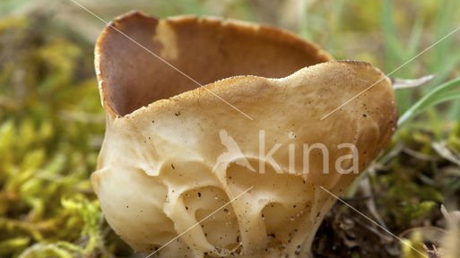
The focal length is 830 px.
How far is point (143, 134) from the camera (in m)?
0.139
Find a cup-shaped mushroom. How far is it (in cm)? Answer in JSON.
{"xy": [231, 141], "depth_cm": 13.8}
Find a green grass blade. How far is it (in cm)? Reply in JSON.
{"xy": [446, 89], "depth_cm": 16.5}
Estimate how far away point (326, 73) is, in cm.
13.7
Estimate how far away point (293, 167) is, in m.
0.141
